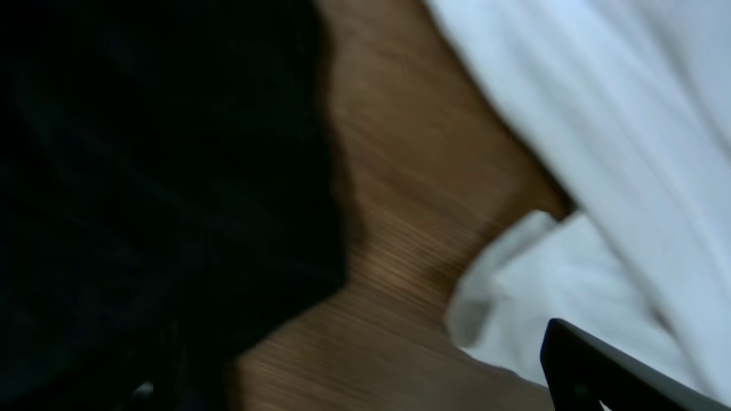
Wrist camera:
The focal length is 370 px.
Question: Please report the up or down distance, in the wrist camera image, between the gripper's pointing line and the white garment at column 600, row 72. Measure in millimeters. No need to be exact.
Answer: up by 53 millimetres

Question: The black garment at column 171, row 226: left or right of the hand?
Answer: left

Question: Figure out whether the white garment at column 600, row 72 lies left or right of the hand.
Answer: right

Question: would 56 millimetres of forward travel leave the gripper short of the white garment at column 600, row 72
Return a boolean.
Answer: true

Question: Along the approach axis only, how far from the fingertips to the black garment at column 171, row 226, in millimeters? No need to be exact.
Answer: 78 millimetres

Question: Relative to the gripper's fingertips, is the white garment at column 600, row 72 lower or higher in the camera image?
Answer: higher

